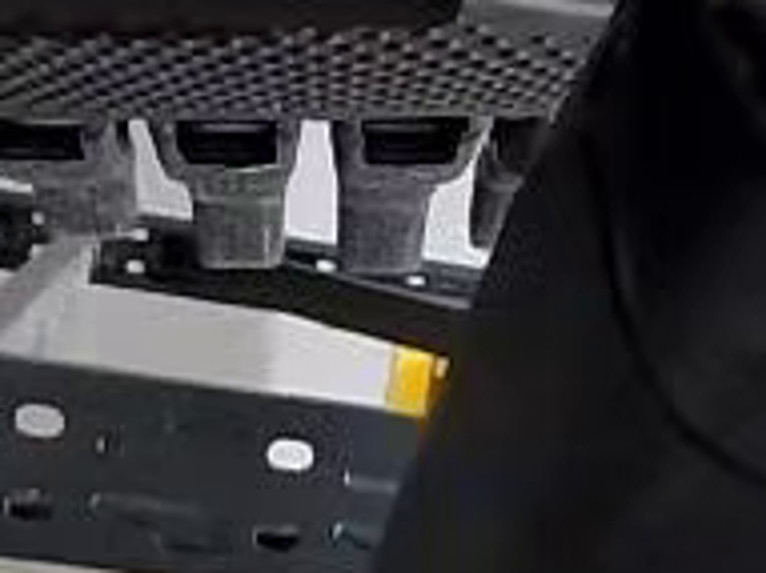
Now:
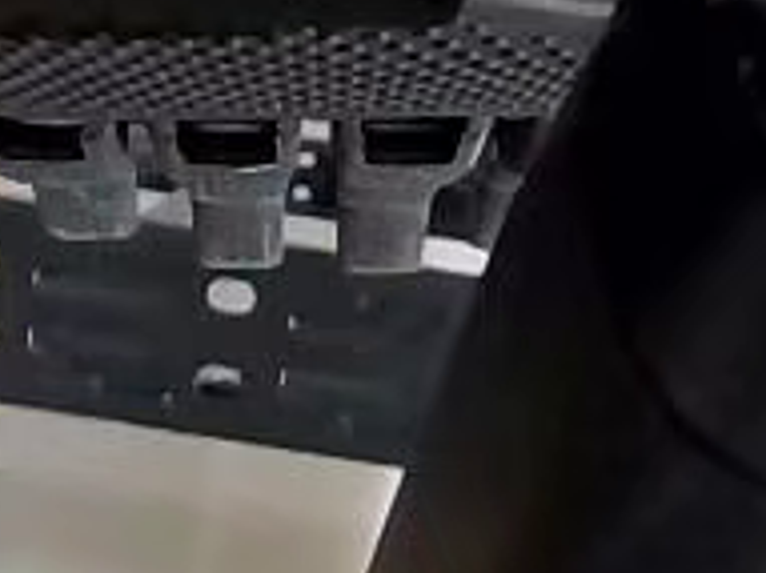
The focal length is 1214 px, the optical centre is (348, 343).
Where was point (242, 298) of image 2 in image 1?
[50, 422]
